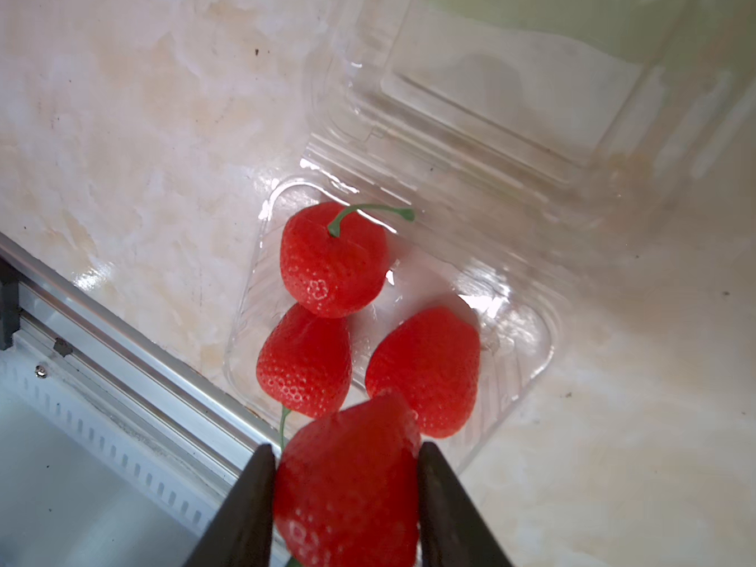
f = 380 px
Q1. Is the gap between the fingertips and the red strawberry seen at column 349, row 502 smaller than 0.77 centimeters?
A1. No

